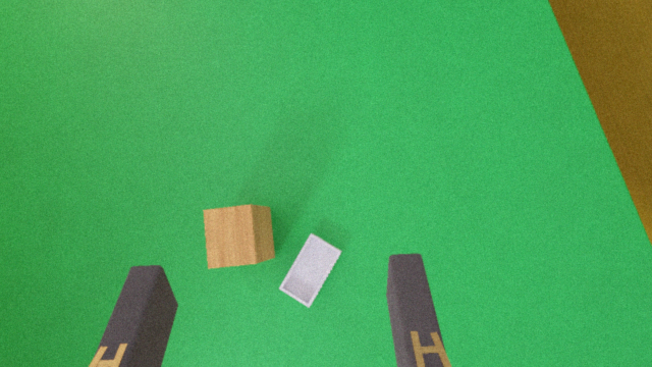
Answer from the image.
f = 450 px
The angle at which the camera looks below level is 81 deg.
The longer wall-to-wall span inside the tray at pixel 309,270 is 6.2 centimeters.
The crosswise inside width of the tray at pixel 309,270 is 3.2 centimeters.
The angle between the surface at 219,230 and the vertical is 90 deg.
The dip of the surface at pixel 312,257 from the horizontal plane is 0 deg.
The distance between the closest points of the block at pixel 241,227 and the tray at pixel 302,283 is 2.3 centimeters.
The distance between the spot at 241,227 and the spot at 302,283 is 10.3 centimeters.
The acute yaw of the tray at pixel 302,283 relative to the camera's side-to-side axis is 60 deg.
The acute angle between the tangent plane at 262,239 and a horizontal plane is 90 deg.
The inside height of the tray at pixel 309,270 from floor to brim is 0.9 centimeters.
